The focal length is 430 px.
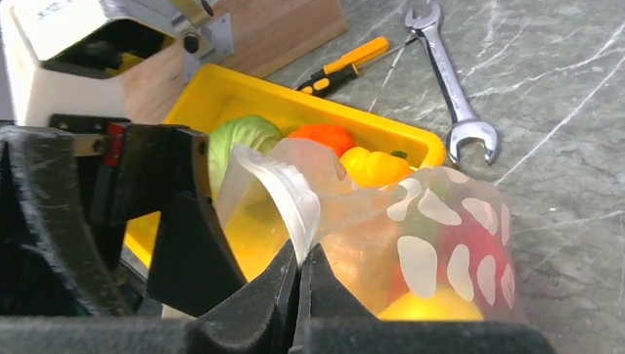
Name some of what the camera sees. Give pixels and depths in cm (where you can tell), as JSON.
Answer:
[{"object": "screwdriver", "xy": [341, 65], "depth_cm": 50.8}, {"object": "silver wrench", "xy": [450, 79], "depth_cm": 43.5}, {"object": "yellow tray", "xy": [416, 142], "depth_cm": 36.0}, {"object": "green cabbage", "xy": [241, 138]}, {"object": "wooden board", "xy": [279, 12], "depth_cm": 60.9}, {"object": "white zipper", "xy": [293, 207]}]

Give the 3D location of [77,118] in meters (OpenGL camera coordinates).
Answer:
(-0.098, 0.024, -0.179)

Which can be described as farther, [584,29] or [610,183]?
[584,29]

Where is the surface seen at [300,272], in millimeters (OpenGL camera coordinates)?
(-3, -25, -110)

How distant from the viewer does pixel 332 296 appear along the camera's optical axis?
90mm

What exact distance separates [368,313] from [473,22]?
0.455 meters

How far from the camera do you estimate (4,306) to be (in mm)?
143

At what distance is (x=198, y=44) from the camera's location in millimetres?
636

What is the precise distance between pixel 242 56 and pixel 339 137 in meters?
0.281

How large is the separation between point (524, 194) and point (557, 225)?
36 millimetres

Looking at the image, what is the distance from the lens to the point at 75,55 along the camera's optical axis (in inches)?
6.47

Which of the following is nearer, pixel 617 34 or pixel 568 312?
pixel 568 312

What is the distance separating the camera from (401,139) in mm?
374

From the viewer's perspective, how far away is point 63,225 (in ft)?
0.462

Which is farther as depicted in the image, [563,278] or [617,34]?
[617,34]

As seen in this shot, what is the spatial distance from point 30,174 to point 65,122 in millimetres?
49

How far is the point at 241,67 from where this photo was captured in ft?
2.014

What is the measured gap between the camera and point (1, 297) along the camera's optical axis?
141 mm
